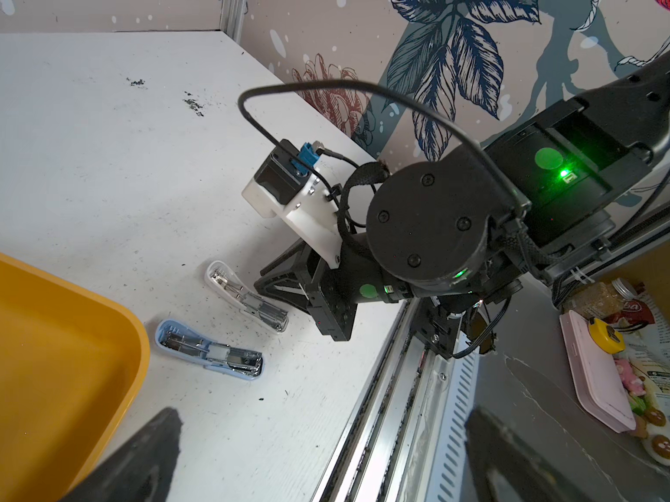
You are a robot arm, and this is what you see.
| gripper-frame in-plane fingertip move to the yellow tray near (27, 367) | Left by 0.241 m and down by 0.099 m |
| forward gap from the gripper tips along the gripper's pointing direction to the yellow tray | 0.118 m |
